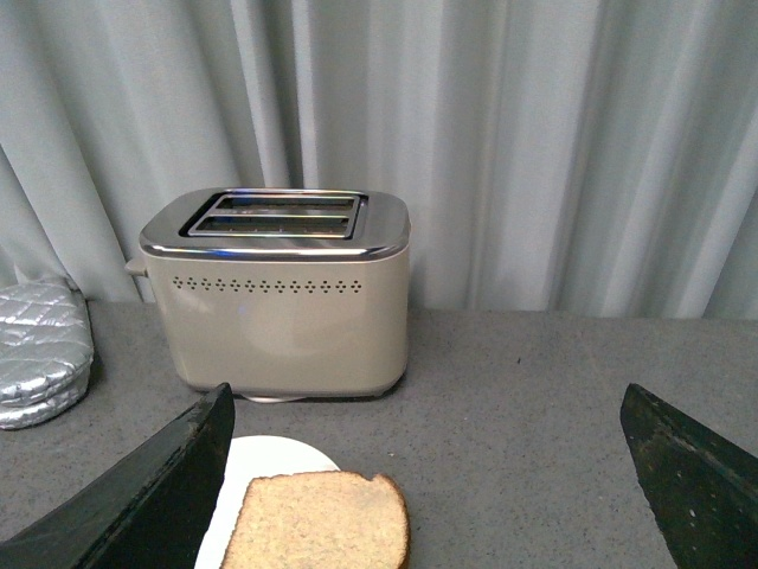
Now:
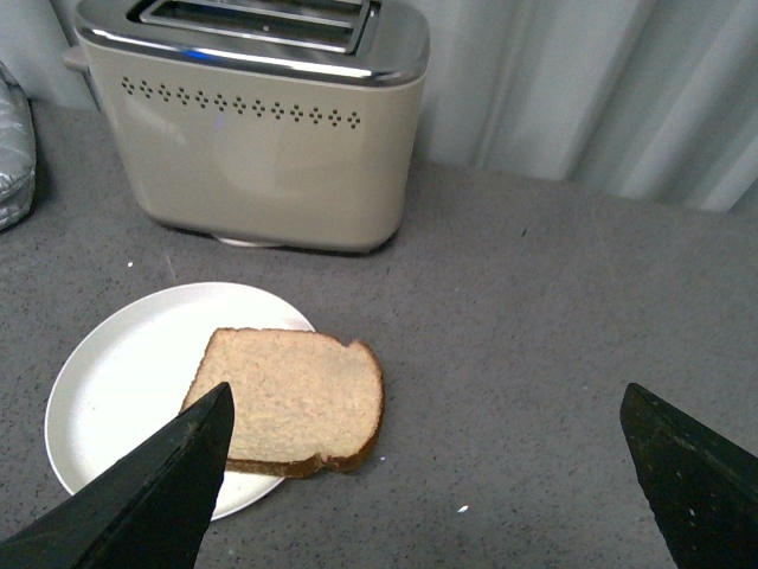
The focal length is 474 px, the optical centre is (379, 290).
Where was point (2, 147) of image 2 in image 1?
[69, 341]
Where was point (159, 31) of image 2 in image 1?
[201, 240]
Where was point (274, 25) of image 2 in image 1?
[287, 224]
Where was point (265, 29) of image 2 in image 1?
[281, 228]
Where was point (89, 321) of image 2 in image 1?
hidden
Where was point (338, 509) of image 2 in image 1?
out of view
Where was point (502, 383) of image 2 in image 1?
[520, 502]
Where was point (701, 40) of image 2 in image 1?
[628, 188]
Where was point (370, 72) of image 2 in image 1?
[365, 250]
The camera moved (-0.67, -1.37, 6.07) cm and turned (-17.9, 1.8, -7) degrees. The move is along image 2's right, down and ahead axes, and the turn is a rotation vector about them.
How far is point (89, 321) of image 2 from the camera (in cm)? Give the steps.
Same point in image 1: hidden, so can't triangulate
Depth ~ 37.3 cm
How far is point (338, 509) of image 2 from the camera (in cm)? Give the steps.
Same point in image 1: out of view, so can't triangulate
Depth ~ 30.1 cm
